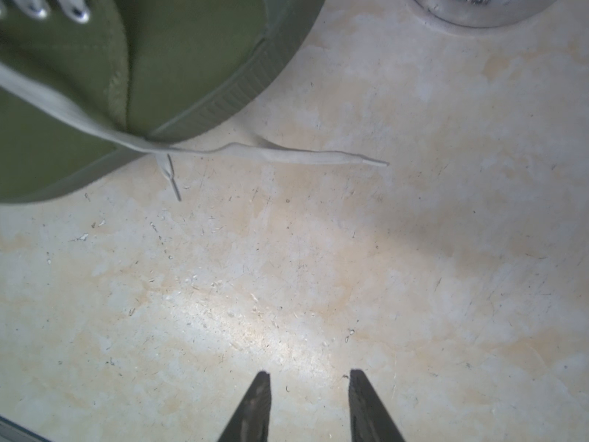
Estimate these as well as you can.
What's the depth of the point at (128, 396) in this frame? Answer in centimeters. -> 23.5
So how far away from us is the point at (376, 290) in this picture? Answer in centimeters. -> 19.5
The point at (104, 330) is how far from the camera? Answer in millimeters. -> 238
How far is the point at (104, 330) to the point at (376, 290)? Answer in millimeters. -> 249
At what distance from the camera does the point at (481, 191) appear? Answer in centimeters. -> 18.1
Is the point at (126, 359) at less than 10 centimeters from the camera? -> no
